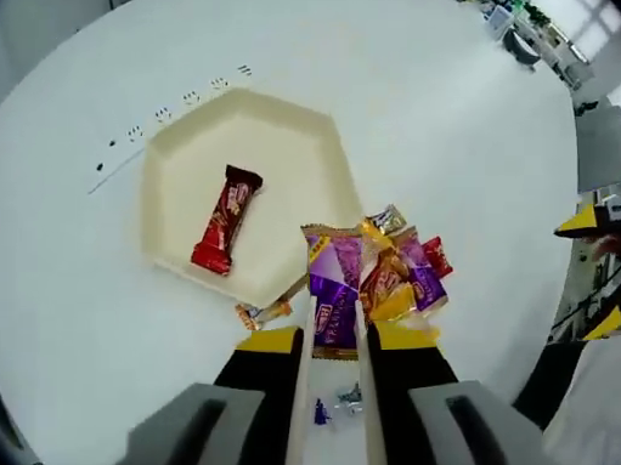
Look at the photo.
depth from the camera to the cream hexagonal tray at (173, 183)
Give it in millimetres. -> Measured from the camera, the cream hexagonal tray at (173, 183) is 229 mm away.
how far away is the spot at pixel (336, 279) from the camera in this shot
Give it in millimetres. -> From the lens, the spot at pixel (336, 279) is about 148 mm away.
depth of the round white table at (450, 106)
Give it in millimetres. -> The round white table at (450, 106) lies at roughly 340 mm from the camera.
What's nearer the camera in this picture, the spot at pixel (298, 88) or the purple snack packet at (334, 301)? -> Of the two, the spot at pixel (298, 88) and the purple snack packet at (334, 301), the one nearest the camera is the purple snack packet at (334, 301).
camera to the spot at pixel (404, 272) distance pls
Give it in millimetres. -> The spot at pixel (404, 272) sits 233 mm from the camera.
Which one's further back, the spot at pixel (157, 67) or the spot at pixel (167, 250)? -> Comparing the spot at pixel (167, 250) and the spot at pixel (157, 67), the more distant object is the spot at pixel (157, 67).
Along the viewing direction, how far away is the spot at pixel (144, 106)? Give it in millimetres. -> Along the camera's viewing axis, the spot at pixel (144, 106) is 254 mm out.
